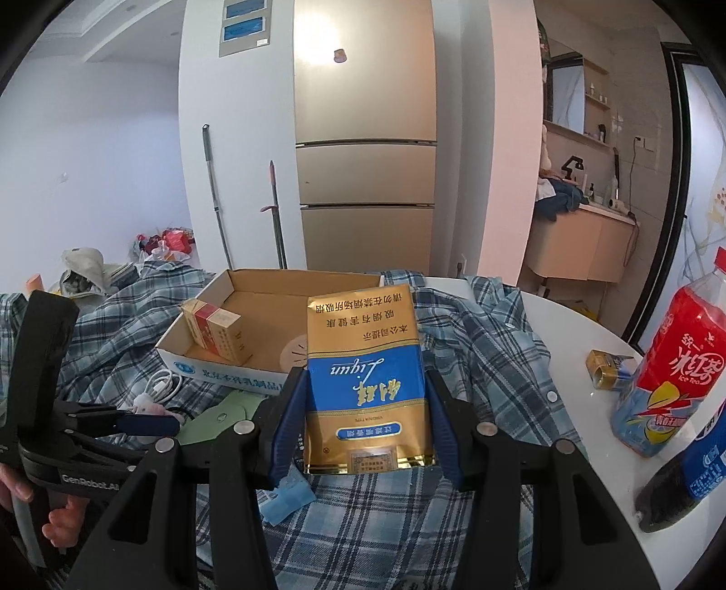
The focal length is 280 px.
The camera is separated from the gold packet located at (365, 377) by 11.2 cm.
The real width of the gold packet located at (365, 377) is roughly 4.7 cm.
